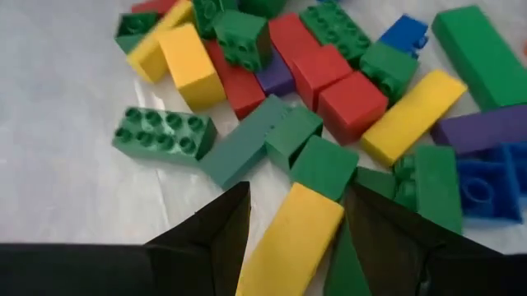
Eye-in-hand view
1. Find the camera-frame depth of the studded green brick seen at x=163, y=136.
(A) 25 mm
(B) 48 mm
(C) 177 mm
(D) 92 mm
C
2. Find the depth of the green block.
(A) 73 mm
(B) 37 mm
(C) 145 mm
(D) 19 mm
C
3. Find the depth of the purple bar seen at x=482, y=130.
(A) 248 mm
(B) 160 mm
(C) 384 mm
B
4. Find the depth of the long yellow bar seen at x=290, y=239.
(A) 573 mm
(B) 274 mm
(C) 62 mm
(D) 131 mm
D
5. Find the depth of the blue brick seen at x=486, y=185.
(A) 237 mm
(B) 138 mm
B
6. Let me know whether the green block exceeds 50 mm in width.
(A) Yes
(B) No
B
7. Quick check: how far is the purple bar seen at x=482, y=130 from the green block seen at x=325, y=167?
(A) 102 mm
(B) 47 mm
A
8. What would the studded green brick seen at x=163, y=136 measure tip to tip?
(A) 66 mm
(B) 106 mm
A
